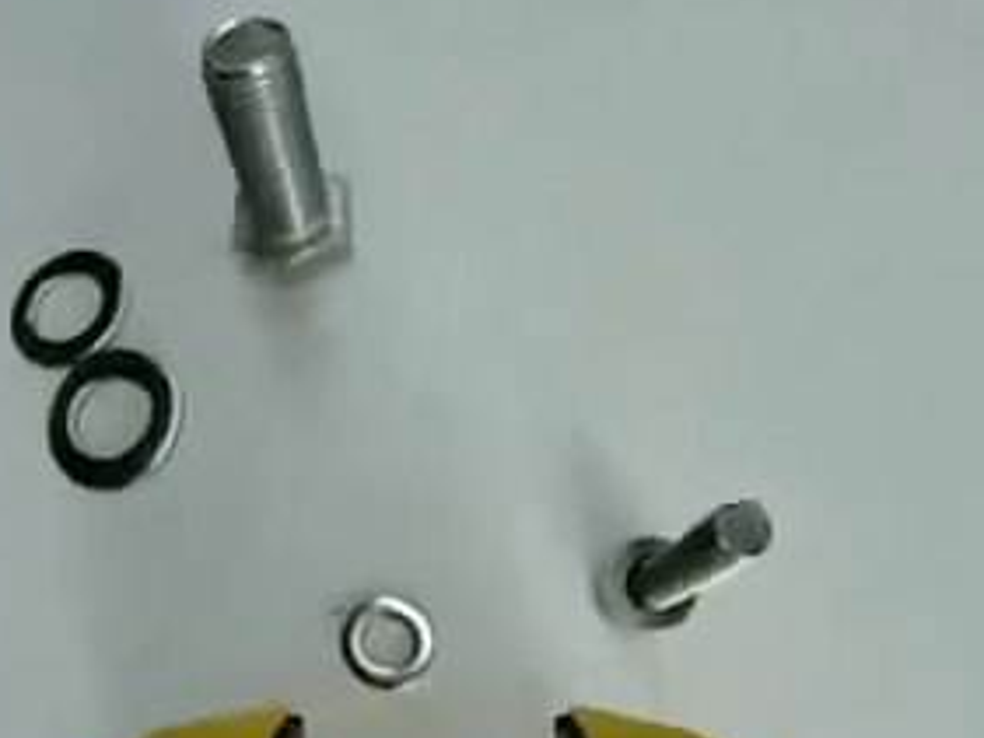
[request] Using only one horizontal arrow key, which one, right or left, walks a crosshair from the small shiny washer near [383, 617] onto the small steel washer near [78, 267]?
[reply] left
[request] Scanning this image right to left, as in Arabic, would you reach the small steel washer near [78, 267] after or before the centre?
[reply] after
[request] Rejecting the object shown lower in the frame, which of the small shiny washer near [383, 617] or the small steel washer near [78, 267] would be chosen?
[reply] the small steel washer
